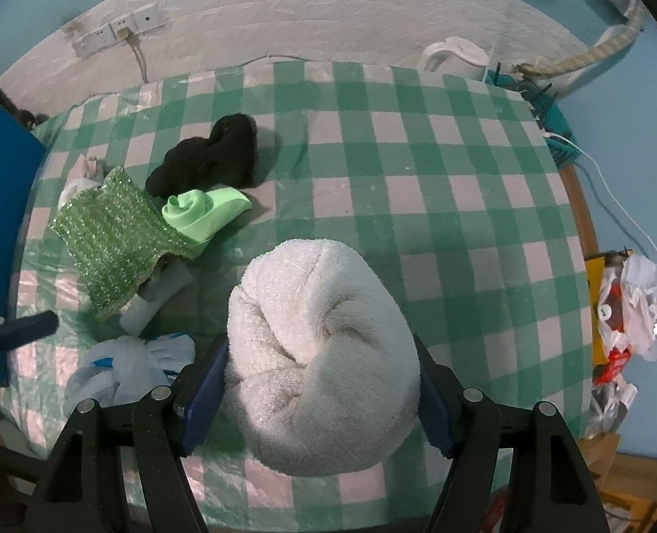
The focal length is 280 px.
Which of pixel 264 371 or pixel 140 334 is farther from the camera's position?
pixel 140 334

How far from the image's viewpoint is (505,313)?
0.642 feet

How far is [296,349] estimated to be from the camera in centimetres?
9.1

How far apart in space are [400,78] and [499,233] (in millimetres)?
180

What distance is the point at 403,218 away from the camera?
0.216 meters

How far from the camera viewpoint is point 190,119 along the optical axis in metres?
0.216

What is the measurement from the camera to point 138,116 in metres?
0.209

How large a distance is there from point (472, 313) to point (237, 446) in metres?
0.198

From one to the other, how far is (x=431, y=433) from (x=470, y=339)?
14.1 centimetres

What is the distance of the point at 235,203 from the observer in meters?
0.181

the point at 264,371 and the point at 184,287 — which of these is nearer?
the point at 264,371

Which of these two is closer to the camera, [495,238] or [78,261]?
[78,261]

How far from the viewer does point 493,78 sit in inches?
23.79

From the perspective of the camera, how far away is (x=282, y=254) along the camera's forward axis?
0.340ft

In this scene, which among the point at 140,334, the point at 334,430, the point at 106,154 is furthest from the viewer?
the point at 106,154

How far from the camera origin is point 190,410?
6.6 centimetres

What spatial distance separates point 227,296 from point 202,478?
0.450 feet

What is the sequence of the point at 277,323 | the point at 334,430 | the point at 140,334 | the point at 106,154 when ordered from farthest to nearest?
the point at 106,154 > the point at 140,334 > the point at 277,323 > the point at 334,430

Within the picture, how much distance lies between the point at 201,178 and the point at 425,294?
19.2 centimetres

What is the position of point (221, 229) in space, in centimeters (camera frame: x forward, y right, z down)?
(20.3, -8.2, -2.9)

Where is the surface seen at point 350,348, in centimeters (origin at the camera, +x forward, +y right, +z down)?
(8.2, 0.7, 2.5)

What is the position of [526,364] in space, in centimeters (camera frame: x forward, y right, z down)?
(18.3, 16.9, 8.2)

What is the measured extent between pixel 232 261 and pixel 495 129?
29.0 centimetres
